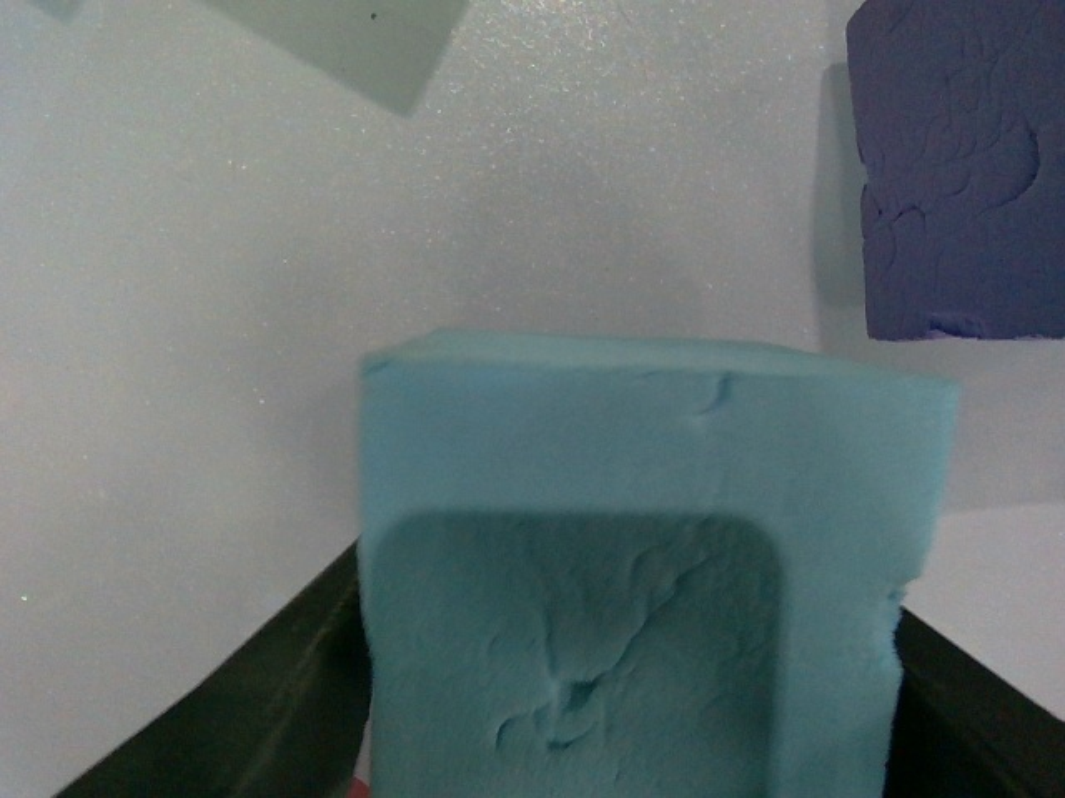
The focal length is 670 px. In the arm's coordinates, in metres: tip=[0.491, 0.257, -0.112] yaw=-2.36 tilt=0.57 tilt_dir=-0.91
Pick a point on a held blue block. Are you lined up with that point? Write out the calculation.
Held blue block: at (658, 582)
Spot straight below the gripper: (585, 555)
Offset right in the picture ≈ 0.001 m
Offset up in the picture ≈ 0.004 m
Picture right, in the arm's axes = (cos(yaw), sin(yaw)) = (cos(-2.36), sin(-2.36)) = (-0.710, -0.704)
Picture up, in the arm's axes = (-sin(yaw), cos(yaw)) = (0.704, -0.710)
Move = offset right · picture right + offset up · picture up = 0.001 · (-0.710, -0.704) + 0.004 · (0.704, -0.710) = (0.002, -0.004) m
New position = tip + move = (0.491, 0.257) + (0.002, -0.004) = (0.493, 0.253) m
Distance to move = √(0.002² + (-0.004)²) = 0.004 m
Lined up (within 0.02 m)? 0.004 < 0.02, so yes
